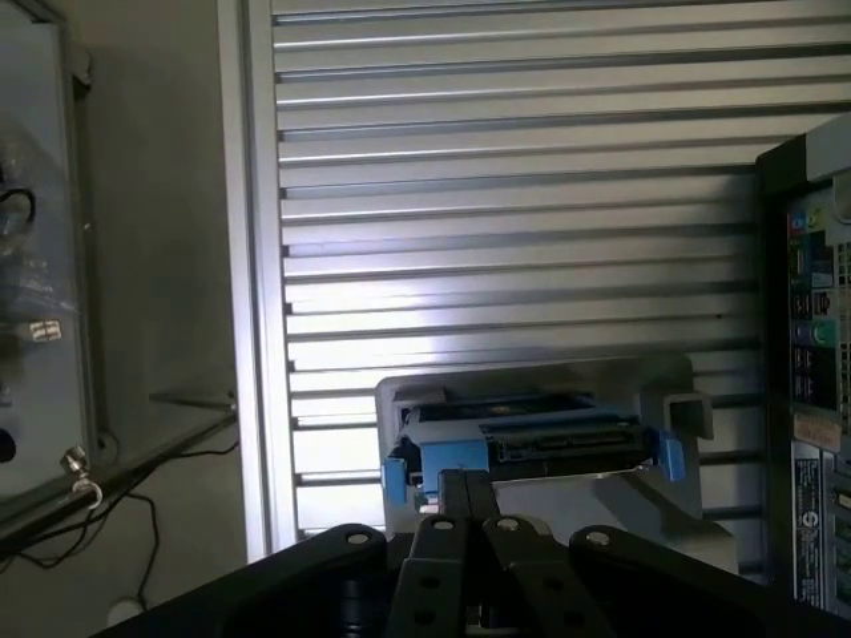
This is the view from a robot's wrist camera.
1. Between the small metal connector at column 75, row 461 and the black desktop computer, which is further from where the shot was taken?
small metal connector
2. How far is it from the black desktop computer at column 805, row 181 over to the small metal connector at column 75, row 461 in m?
0.577
